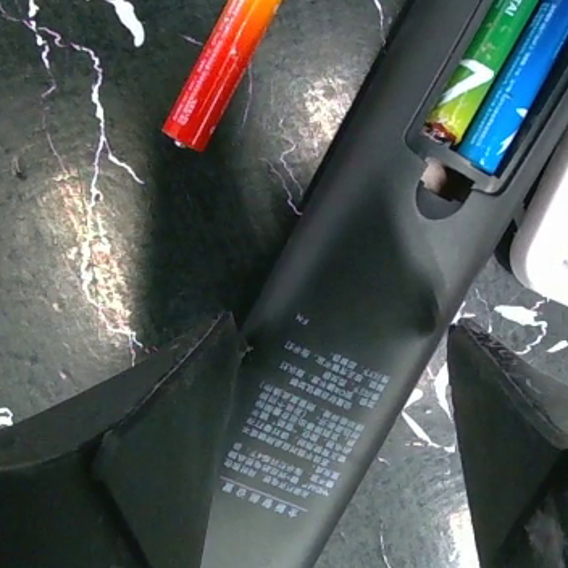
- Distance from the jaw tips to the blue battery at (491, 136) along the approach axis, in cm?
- 3 cm
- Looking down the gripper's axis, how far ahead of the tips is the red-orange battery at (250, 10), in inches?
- 2 in
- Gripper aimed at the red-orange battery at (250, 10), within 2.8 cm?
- No
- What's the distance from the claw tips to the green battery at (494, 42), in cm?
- 7 cm
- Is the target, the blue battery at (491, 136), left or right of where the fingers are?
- Right
